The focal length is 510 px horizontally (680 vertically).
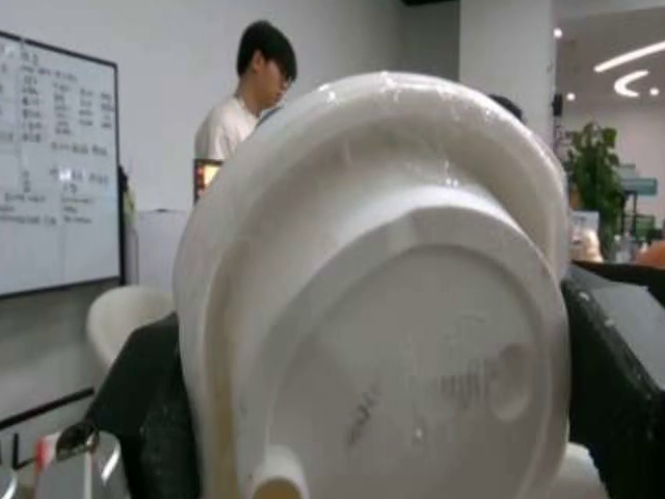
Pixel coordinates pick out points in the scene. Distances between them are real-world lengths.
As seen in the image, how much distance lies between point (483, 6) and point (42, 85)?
15.566ft

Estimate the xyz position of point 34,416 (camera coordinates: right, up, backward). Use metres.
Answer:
(-1.568, -0.659, -2.657)

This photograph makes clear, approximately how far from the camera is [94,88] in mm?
2700

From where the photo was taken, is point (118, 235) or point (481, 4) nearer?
point (118, 235)

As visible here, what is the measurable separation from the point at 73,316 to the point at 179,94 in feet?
4.192

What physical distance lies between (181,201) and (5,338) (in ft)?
4.031

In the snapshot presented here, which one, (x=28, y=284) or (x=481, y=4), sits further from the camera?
(x=481, y=4)

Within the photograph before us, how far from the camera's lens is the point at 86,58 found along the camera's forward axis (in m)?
2.655

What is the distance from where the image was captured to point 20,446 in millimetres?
2588

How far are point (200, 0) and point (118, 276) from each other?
1.590 m

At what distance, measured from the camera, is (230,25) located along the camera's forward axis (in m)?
3.865

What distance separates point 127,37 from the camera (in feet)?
10.029

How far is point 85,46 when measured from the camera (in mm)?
2818

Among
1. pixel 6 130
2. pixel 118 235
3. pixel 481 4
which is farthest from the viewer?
pixel 481 4

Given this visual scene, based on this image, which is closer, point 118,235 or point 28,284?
point 28,284

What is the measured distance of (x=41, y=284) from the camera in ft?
8.209

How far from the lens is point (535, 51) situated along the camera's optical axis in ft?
18.054

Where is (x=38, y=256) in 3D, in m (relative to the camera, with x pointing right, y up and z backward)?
(-1.442, -0.025, -2.486)

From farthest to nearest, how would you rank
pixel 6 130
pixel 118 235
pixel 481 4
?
1. pixel 481 4
2. pixel 118 235
3. pixel 6 130

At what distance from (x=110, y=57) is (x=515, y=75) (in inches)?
165.65

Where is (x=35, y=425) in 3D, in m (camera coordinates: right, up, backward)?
(-1.563, -0.696, -2.656)

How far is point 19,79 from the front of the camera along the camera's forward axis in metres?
2.341

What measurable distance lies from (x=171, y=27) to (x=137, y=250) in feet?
3.769
